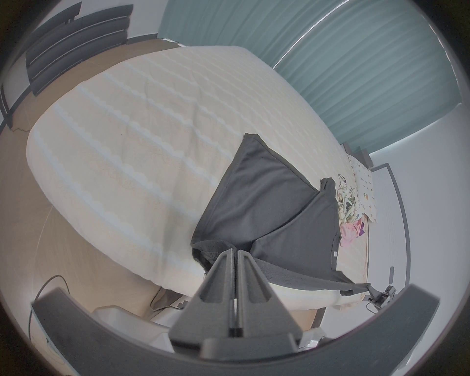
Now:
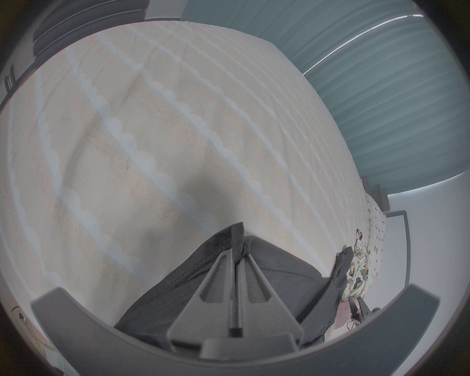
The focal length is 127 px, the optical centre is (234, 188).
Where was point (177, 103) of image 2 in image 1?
[221, 101]
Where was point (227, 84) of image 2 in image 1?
[234, 90]
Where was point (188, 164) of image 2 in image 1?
[234, 122]
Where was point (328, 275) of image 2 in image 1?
[317, 190]
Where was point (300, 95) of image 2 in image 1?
[273, 87]
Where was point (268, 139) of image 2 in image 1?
[259, 114]
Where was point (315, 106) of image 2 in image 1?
[286, 92]
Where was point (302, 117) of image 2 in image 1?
[276, 101]
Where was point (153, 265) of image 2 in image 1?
[233, 152]
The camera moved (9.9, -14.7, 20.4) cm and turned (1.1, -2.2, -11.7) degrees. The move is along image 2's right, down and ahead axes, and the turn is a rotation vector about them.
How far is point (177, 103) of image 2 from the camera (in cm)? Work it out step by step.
Match in image 1: (221, 101)
Lens distortion: too large to triangulate
Depth ~ 13.7 cm
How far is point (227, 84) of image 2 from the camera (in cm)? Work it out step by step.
Match in image 1: (234, 90)
Lens distortion: too large to triangulate
Depth ~ 19.4 cm
